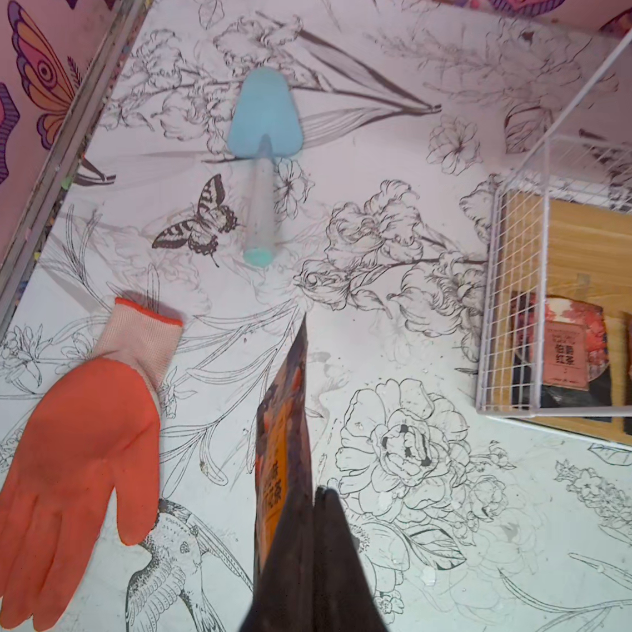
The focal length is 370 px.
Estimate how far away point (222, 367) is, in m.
0.322
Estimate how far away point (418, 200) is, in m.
0.359
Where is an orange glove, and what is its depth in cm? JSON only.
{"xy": [93, 432], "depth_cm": 30.0}
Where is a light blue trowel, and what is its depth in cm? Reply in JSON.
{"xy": [267, 131], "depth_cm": 36.6}
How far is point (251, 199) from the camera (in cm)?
33.4
